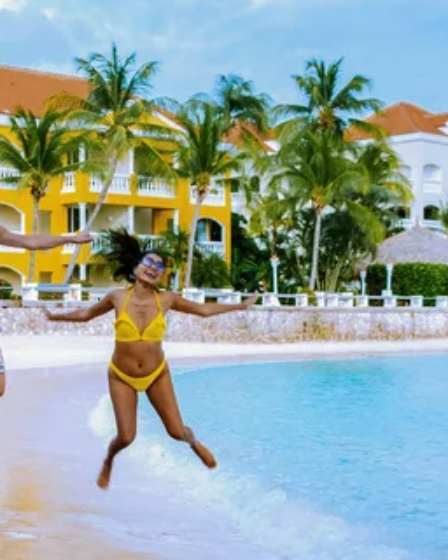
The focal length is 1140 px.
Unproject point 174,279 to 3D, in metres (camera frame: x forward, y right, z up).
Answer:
(40.00, -1.75, 0.03)

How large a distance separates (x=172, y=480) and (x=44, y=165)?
76.4 ft

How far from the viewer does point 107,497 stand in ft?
30.0

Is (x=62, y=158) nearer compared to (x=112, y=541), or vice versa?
(x=112, y=541)

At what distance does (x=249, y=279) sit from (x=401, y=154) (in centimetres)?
1612

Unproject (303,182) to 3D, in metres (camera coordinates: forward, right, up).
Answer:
(40.05, 2.77, 3.39)

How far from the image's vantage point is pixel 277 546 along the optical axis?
8.07 meters

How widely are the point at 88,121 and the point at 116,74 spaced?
187 cm

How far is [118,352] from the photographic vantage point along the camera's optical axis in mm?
7510

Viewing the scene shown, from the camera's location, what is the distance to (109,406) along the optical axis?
16382 millimetres

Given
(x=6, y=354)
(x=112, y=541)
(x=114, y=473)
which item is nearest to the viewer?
(x=112, y=541)

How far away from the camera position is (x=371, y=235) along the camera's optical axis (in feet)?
136

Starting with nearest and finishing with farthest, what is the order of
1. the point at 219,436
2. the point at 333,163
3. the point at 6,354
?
the point at 219,436
the point at 6,354
the point at 333,163

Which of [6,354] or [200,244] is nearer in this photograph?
[6,354]

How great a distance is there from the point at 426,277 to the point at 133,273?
37.1 metres

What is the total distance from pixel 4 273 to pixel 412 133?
1038 inches

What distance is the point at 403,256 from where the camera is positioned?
1725 inches

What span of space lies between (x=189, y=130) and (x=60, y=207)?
237 inches

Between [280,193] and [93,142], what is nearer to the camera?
[93,142]

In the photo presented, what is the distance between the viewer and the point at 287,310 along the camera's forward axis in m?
37.0

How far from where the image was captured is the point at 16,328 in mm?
30914

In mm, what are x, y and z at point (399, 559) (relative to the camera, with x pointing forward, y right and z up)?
(8052, 1218, -1939)

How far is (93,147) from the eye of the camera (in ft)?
114
